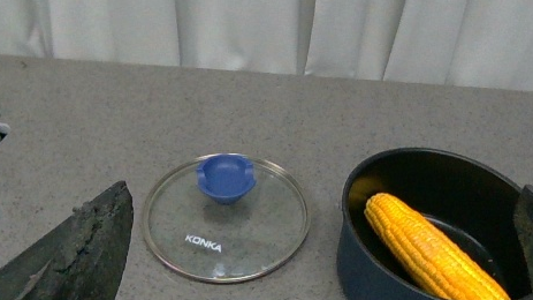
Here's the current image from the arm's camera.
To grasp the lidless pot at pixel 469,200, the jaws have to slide right.
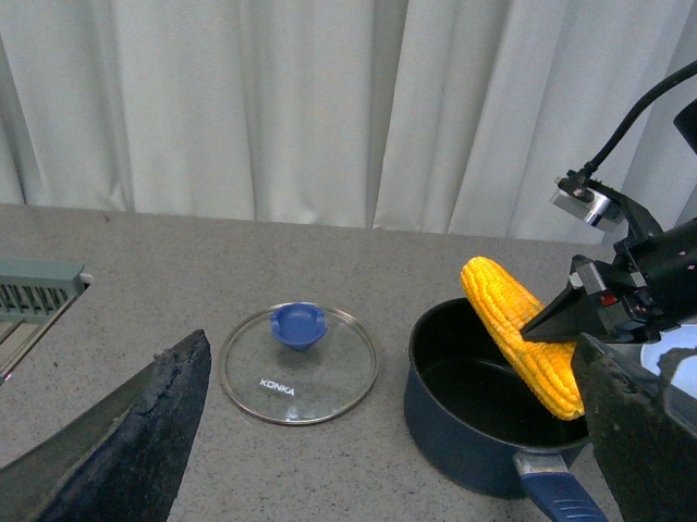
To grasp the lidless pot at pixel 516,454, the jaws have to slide right.
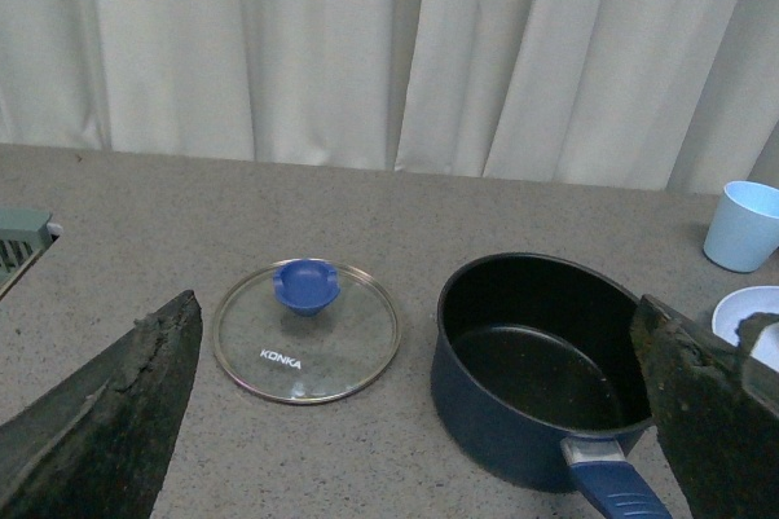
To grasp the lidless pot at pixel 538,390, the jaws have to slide right.
